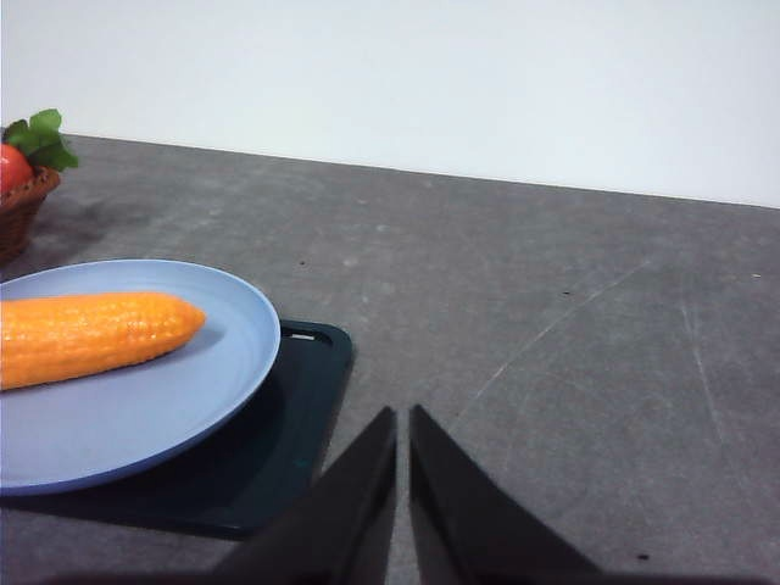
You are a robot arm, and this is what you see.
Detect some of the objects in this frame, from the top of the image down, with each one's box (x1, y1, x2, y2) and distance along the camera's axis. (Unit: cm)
green leafy vegetable: [2, 108, 78, 171], 42.6 cm
red tomato: [0, 144, 33, 194], 40.8 cm
brown wicker basket: [0, 167, 60, 266], 40.4 cm
light blue plate: [0, 260, 280, 495], 28.3 cm
orange corn cob: [0, 291, 206, 390], 29.0 cm
black tray: [0, 321, 352, 540], 26.2 cm

